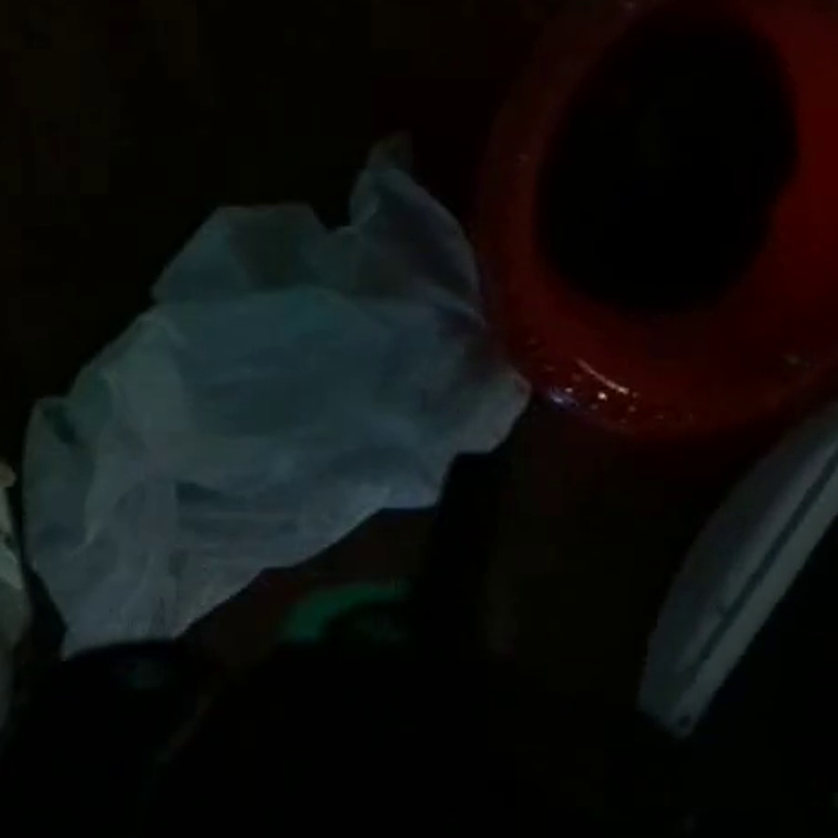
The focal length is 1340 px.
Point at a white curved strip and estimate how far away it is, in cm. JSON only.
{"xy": [786, 538], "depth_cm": 44.7}
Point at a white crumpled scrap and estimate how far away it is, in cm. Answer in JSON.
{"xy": [277, 410], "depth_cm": 37.1}
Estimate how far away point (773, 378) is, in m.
0.400
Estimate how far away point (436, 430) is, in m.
0.397
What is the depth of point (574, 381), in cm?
36.8
